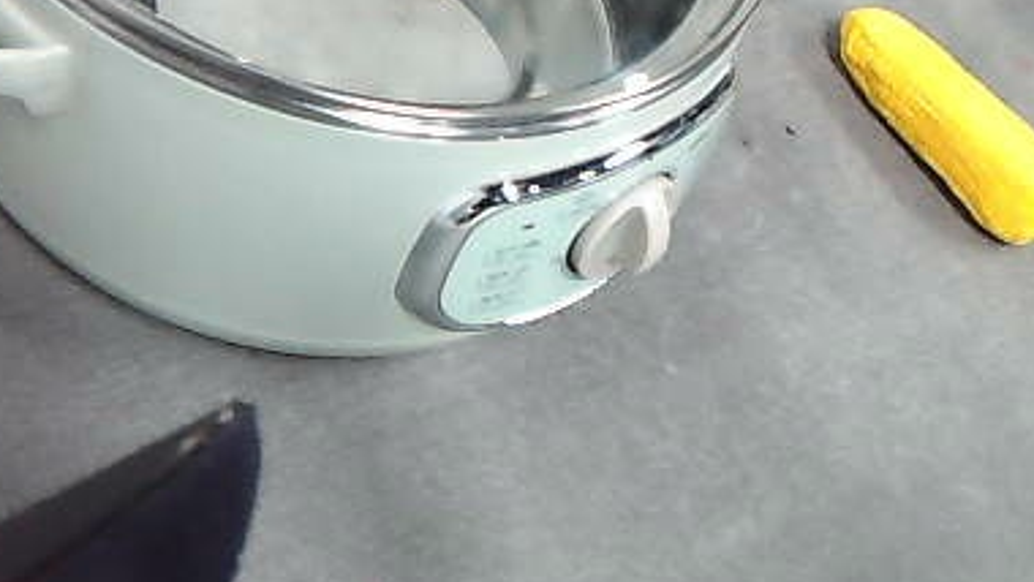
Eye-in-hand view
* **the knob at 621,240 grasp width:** 0.034m
